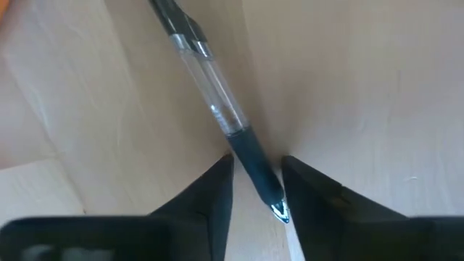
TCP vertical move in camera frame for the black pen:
Up.
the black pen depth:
7.3 cm.
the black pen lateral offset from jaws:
2.6 cm left.
